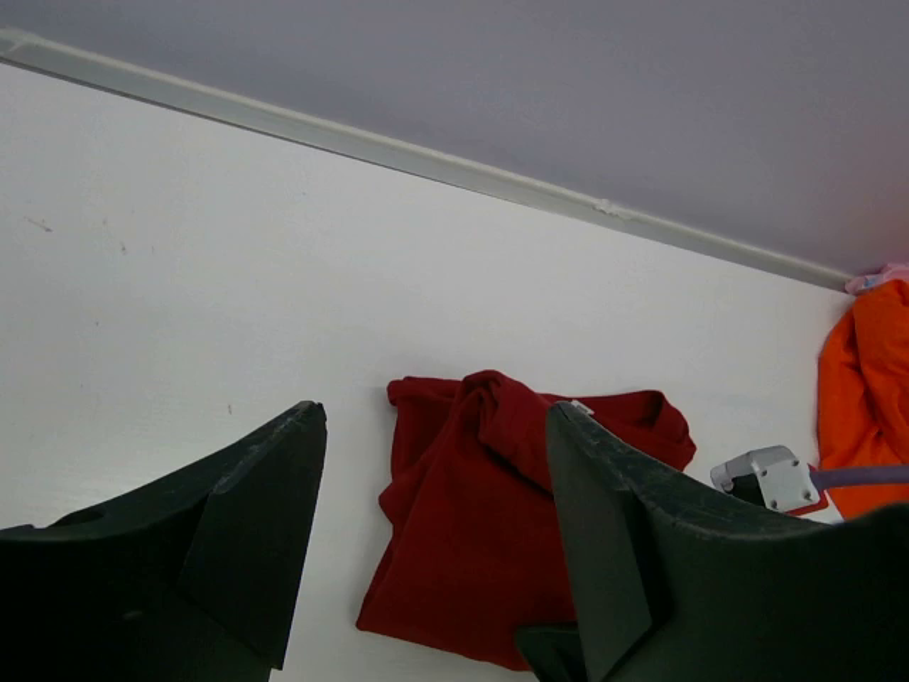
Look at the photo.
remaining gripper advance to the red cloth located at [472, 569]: 1.5 in
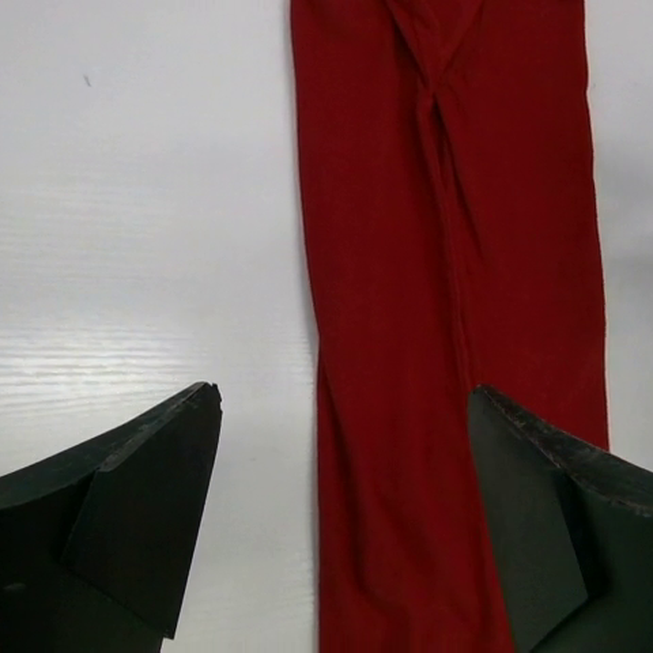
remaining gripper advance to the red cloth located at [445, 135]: 9.8 in
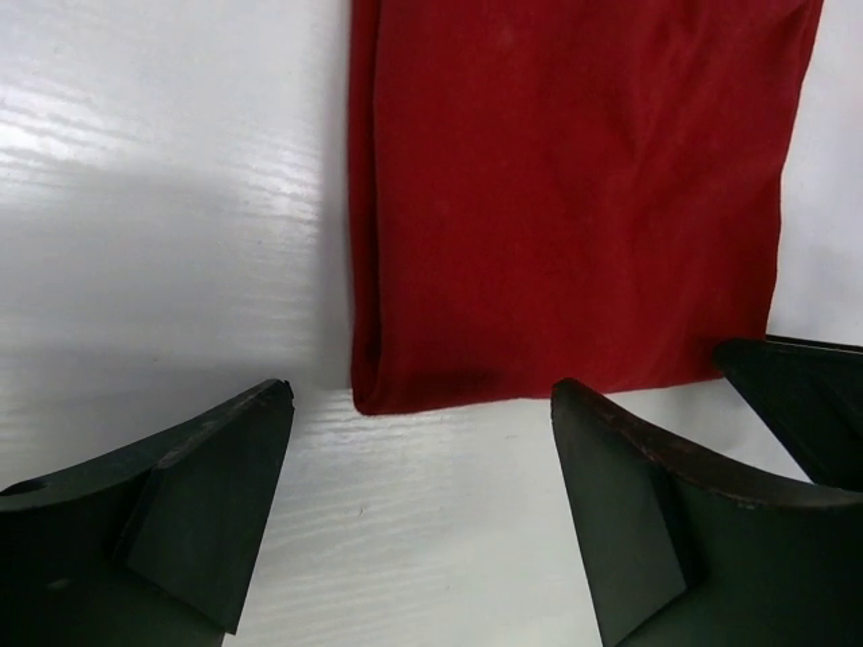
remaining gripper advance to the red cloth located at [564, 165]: 2.9 in
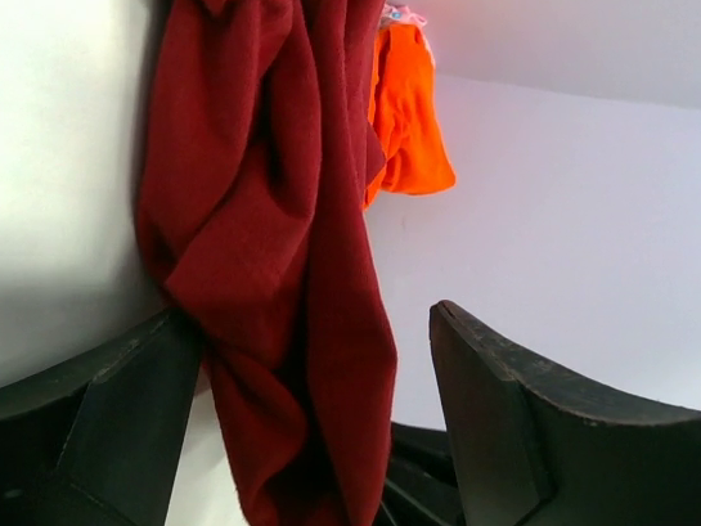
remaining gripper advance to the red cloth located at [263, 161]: 1.2 in
